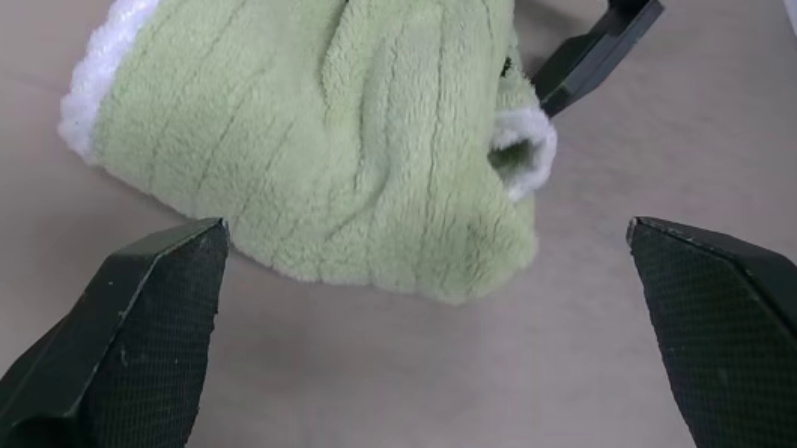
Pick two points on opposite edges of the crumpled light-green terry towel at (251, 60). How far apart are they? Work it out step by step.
Physical size ≈ 11.9 cm
Edges: (87, 48), (528, 81)
Size in pixels = √((528 − 87)² + (81 − 48)²) = 442 px
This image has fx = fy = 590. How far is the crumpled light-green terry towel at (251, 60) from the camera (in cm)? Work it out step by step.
Distance from the camera = focal length × physical size ÷ size in pixels = 590 × 11.9 ÷ 442 = 15.9 cm
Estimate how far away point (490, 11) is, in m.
0.166
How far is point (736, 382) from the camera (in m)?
0.072
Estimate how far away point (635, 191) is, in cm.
18.4
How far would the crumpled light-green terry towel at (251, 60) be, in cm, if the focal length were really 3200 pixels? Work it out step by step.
Distance from the camera = focal length × physical size ÷ size in pixels = 3200 × 11.9 ÷ 442 = 86.2 cm
